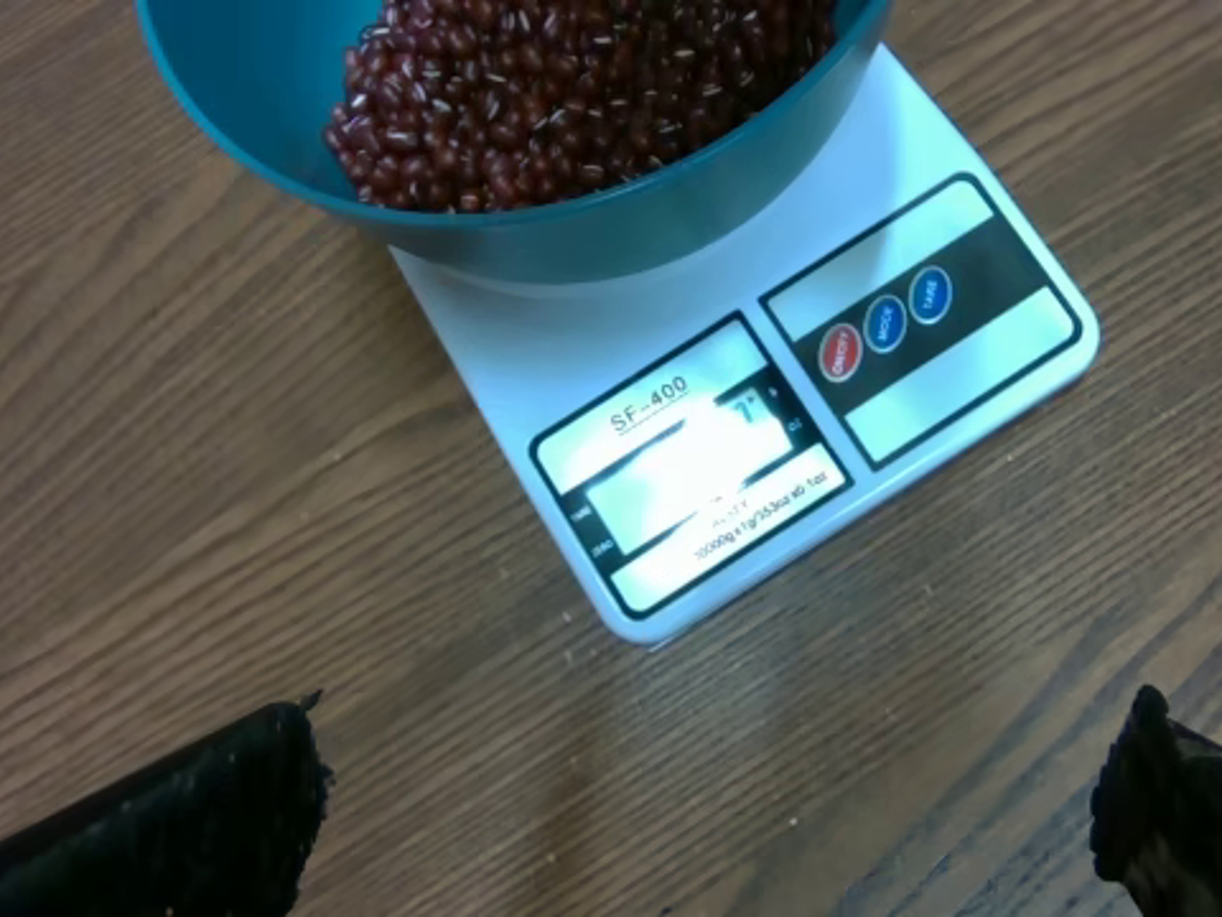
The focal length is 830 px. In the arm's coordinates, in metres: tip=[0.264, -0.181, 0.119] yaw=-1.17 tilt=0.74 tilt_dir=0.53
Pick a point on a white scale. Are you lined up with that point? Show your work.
White scale: pixel (978, 357)
Going straight down, the gripper lands at: (777, 723)
Offset right in the picture: about 0.054 m
Offset up in the picture: about 0.092 m
Picture right, in the arm's axes = (cos(yaw), sin(yaw)) = (cos(-1.17), sin(-1.17)) = (0.390, -0.921)
Picture up, in the arm's axes = (-sin(yaw), cos(yaw)) = (0.921, 0.390)
Move = offset right * picture right + offset up * picture up = 0.054 * (0.390, -0.921) + 0.092 * (0.921, 0.390) = (0.106, -0.014) m
Goal = tip + move = (0.264, -0.181) + (0.106, -0.014) = (0.370, -0.195) m
Length of the move = sqrt(0.106^2 + (-0.014)^2) = 0.107 m
Lined up (within 0.02 m)? 0.107 >= 0.02, so no
